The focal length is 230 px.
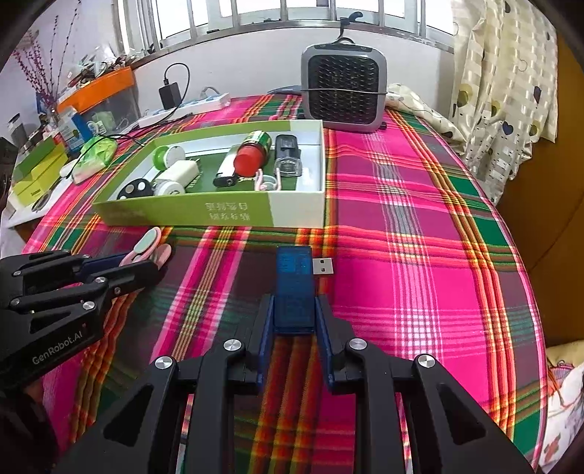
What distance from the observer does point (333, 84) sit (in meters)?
0.244

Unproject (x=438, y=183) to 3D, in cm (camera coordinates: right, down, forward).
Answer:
(16.1, -6.0, 20.8)

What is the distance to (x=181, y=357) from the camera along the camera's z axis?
0.361ft

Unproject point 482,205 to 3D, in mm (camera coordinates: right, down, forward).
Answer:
(207, -37, 181)

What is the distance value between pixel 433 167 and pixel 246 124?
0.769 feet

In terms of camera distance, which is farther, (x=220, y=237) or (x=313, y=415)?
(x=220, y=237)

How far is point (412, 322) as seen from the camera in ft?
0.381

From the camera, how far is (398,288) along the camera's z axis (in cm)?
13.2

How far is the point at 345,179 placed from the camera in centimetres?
21.2

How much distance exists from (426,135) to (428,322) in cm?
32.5

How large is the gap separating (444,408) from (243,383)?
0.067 m

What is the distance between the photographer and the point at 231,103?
1.518ft

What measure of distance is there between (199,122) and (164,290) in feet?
1.208

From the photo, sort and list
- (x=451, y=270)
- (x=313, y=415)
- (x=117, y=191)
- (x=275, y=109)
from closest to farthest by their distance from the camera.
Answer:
(x=313, y=415) < (x=451, y=270) < (x=117, y=191) < (x=275, y=109)

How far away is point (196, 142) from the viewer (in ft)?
0.879

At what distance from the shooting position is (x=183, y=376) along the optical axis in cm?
6.1

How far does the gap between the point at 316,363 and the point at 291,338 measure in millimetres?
20

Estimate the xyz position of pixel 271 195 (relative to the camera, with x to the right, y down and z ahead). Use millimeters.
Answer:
(-14, -28, 149)

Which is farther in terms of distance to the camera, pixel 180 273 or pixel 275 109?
pixel 275 109

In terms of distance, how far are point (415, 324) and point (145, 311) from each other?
180mm

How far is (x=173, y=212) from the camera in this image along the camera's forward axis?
0.556ft

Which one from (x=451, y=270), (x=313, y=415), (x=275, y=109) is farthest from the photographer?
(x=275, y=109)

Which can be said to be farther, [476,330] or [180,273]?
[180,273]
